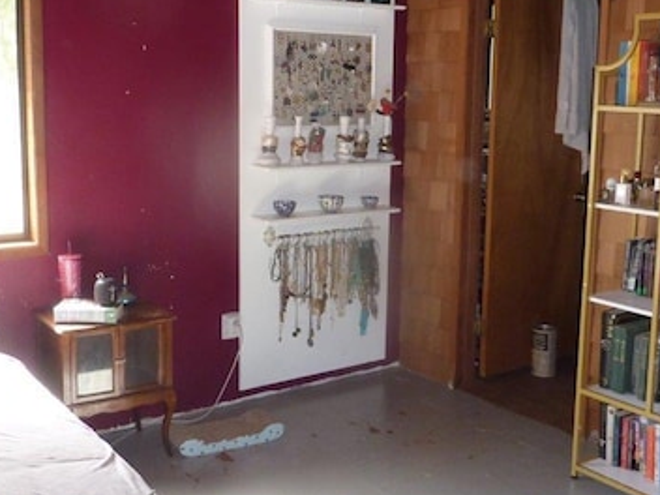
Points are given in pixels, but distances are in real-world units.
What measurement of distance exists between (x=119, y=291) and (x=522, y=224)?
211 centimetres

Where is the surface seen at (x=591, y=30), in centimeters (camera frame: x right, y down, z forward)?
(140, -116, 466)

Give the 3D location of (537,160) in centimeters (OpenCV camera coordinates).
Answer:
(108, -46, 457)

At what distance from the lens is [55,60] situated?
3.43 meters

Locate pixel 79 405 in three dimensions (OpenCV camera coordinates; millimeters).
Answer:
(-931, 588, 3292)

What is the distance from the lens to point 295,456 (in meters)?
3.58

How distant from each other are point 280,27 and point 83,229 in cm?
126

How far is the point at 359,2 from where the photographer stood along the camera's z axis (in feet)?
13.3

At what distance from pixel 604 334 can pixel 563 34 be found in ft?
6.14

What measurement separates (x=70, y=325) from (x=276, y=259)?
3.84 feet

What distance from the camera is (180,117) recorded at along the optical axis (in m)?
3.79

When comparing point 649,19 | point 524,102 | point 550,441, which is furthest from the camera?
point 524,102

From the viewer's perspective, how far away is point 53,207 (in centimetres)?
352

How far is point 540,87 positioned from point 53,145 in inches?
97.0

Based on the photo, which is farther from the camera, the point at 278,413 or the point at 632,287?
the point at 278,413

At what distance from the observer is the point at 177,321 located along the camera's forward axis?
12.9 ft

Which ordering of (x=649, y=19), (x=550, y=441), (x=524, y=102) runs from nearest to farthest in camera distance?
(x=649, y=19) → (x=550, y=441) → (x=524, y=102)

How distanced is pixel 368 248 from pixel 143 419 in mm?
1380

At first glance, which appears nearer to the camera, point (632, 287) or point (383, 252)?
point (632, 287)

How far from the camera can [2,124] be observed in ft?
11.3

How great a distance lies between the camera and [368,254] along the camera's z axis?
175 inches

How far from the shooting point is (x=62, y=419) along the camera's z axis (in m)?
2.52

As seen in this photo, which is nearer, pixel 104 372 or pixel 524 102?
pixel 104 372
